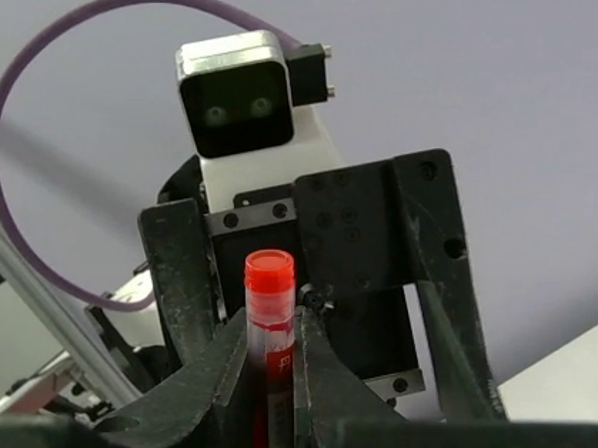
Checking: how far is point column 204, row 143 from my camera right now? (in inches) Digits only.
9.2
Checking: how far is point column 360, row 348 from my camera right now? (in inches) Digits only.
9.0
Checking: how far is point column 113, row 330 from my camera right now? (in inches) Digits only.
20.6
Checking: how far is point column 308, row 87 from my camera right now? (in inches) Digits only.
8.8
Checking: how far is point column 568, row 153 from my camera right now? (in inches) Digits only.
29.0
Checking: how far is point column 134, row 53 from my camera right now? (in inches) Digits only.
27.1
